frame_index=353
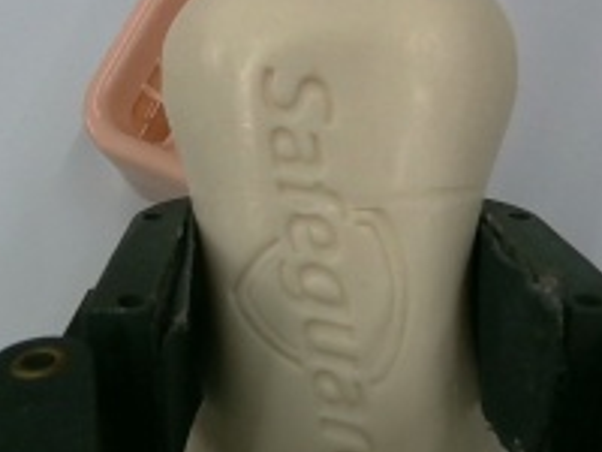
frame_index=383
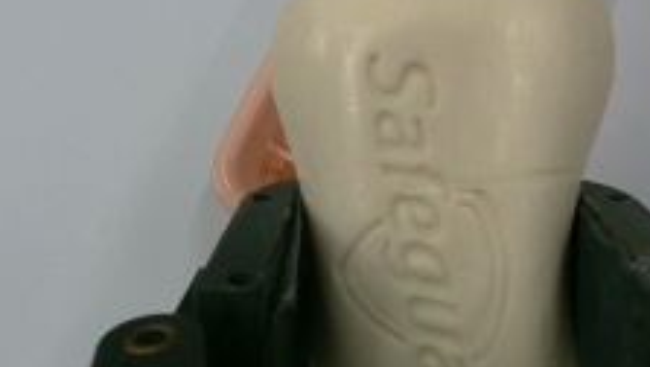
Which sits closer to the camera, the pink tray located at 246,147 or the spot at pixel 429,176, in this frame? The spot at pixel 429,176
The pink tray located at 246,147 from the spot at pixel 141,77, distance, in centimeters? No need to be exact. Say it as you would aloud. Nine centimetres
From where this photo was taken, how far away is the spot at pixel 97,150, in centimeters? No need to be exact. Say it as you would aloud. Twenty-six centimetres
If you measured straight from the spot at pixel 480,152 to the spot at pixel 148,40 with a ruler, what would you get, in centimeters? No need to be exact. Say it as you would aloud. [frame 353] Fourteen centimetres
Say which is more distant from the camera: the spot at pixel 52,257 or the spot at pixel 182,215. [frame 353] The spot at pixel 52,257
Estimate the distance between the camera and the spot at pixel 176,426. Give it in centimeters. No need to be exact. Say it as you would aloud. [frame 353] Eight centimetres
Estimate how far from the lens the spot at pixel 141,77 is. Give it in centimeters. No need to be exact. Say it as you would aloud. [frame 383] Twenty-seven centimetres
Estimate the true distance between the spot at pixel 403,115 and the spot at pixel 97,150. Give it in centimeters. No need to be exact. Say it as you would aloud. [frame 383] Twenty-one centimetres
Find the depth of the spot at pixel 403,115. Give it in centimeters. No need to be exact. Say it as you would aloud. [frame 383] Eight centimetres
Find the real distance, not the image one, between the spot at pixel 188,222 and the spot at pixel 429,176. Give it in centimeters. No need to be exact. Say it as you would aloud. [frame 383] Seventeen centimetres
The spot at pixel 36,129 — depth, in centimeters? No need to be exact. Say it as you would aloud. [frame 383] Twenty-eight centimetres
